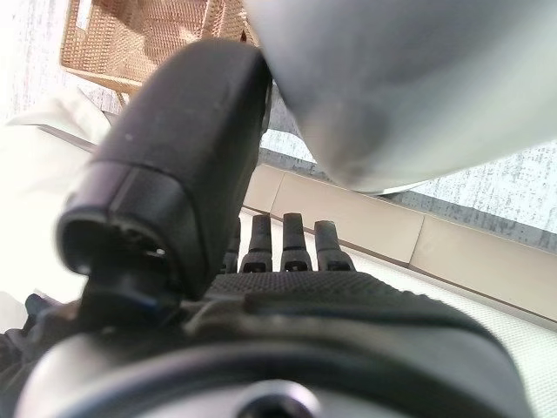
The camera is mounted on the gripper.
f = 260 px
Estimate the camera's range to the surface at (45, 259).
[a] 43.4 inches
[b] 22.9 inches
[c] 12.1 inches
=> [b]
